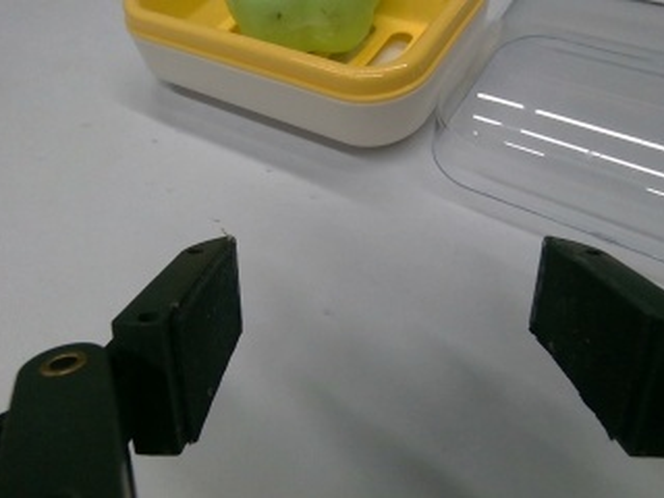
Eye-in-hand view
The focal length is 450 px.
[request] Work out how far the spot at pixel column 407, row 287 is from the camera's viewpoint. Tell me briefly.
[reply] Estimated at 13.5 centimetres.
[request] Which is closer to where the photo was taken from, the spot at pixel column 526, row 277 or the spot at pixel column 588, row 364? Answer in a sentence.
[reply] The spot at pixel column 588, row 364 is the nearer one.
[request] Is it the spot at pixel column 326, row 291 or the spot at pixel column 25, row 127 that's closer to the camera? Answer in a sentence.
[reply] That would be the spot at pixel column 326, row 291.
